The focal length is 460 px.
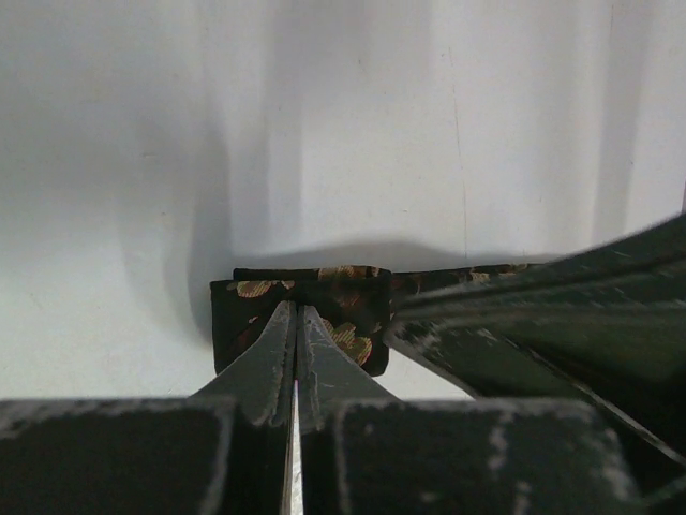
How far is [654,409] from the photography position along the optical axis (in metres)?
0.124

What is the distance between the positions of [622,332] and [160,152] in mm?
142

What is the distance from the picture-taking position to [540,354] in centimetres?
12.7

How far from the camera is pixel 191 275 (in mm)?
162

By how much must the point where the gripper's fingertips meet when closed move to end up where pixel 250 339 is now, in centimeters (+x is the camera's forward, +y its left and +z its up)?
(2.1, 2.0, -1.3)

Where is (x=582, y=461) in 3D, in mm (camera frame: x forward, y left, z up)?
(33, -16, -14)

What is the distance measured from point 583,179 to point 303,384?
35.7 centimetres

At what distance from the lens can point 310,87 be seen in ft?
0.610

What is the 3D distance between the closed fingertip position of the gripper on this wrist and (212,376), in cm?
5.2

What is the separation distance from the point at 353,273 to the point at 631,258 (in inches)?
4.42

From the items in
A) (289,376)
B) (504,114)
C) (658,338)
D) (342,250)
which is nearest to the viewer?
(289,376)

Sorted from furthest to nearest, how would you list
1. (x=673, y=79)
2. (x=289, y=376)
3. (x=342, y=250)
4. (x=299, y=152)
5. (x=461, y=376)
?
(x=673, y=79) > (x=342, y=250) > (x=299, y=152) > (x=461, y=376) > (x=289, y=376)

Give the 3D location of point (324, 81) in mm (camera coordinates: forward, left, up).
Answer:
(190, 8, 73)

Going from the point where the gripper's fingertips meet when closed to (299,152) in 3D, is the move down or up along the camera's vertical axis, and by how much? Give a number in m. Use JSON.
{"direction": "up", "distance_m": 0.061}

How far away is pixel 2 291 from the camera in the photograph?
0.404ft

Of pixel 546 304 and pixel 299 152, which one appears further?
pixel 299 152

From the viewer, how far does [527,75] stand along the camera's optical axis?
29.7cm

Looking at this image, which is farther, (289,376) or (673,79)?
(673,79)

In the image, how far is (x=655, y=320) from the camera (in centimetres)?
10.7

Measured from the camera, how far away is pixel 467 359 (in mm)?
136

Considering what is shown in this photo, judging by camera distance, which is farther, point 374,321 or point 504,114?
point 504,114

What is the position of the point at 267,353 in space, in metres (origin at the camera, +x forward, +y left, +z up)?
(0.098, 0.016, -0.021)

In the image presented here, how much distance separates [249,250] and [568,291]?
0.360 ft

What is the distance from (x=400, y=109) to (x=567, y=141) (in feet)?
0.603

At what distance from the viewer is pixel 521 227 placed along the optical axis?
319 mm

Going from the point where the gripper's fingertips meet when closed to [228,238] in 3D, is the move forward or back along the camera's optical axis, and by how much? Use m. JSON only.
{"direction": "forward", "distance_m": 0.022}

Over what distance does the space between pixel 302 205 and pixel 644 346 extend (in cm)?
12.5
